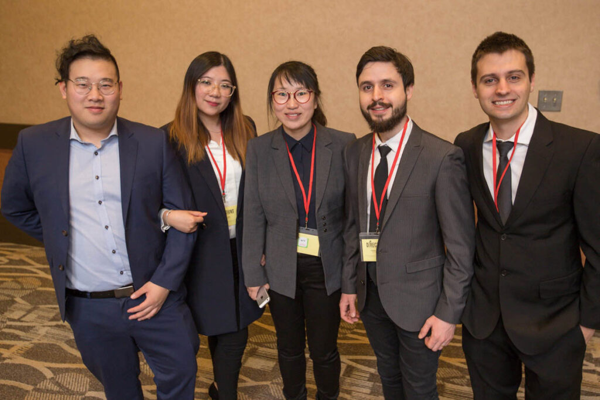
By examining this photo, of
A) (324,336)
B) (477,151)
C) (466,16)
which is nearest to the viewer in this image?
(477,151)

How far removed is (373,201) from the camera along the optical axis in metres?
1.82

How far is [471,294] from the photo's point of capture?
68.3 inches

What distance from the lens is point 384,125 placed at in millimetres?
1750

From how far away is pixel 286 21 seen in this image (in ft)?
13.0

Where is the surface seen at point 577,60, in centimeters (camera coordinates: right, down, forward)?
(200, -101, 330)

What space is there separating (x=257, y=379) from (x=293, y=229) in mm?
1215

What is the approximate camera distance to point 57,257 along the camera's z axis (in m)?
1.80

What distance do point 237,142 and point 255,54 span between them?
214 cm

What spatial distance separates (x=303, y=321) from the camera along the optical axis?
87.2 inches

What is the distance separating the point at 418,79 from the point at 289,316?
2.35 metres

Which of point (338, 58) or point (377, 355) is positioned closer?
point (377, 355)

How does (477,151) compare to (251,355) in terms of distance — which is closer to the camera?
(477,151)

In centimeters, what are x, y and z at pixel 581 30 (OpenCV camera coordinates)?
(201, -121, 326)

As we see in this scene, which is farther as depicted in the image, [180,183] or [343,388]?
[343,388]

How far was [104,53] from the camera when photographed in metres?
1.77

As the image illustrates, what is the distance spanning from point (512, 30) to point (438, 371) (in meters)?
2.48

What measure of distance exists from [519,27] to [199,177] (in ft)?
8.81

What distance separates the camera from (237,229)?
2.19 meters

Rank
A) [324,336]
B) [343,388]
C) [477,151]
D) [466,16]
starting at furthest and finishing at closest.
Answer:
[466,16] → [343,388] → [324,336] → [477,151]

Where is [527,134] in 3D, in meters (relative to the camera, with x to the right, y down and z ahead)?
(0.79, -0.23, 1.59)

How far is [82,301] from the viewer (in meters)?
1.86

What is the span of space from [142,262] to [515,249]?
4.66ft
